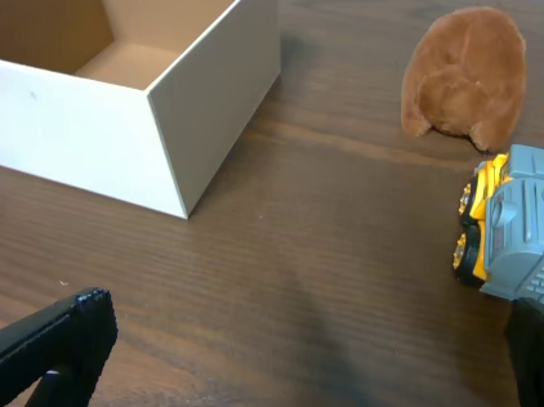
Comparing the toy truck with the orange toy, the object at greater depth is the orange toy.
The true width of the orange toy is 8.2 cm.
